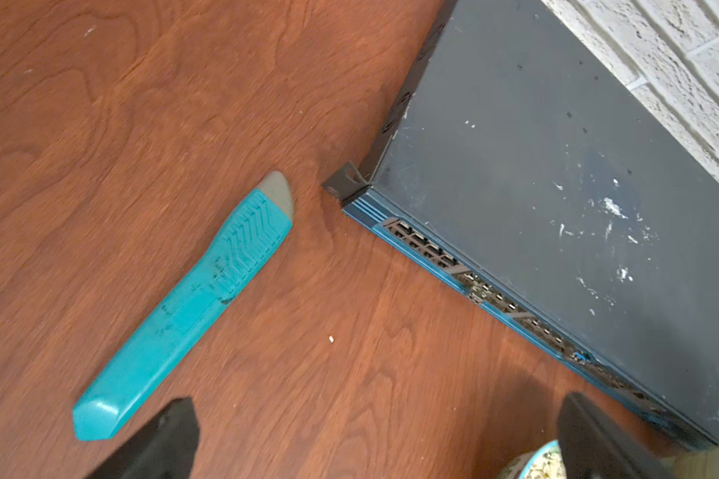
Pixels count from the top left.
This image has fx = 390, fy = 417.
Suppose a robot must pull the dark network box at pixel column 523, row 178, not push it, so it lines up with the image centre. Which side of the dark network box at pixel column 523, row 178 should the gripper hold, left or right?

Left.

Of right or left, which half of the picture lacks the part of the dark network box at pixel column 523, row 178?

Left.

